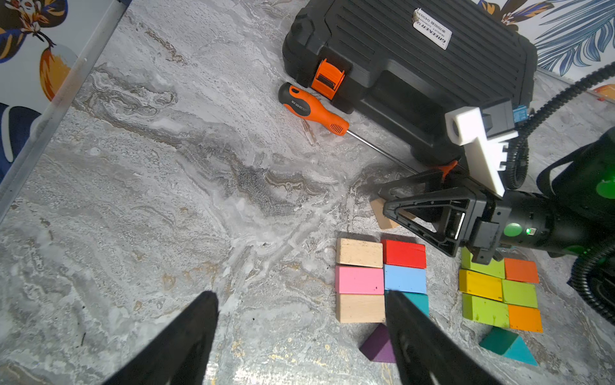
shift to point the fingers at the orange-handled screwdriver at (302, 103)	Left by 1 millimetre; up by 44 millimetres
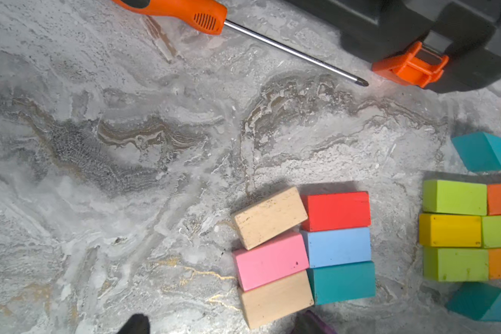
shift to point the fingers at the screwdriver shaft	Right by 6 millimetres; up by 105 millimetres
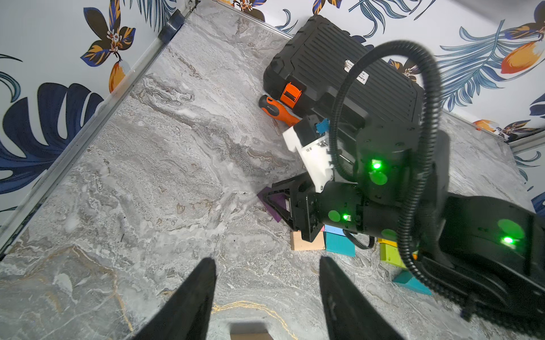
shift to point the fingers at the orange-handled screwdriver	Right by 3 millimetres; up by 2 millimetres
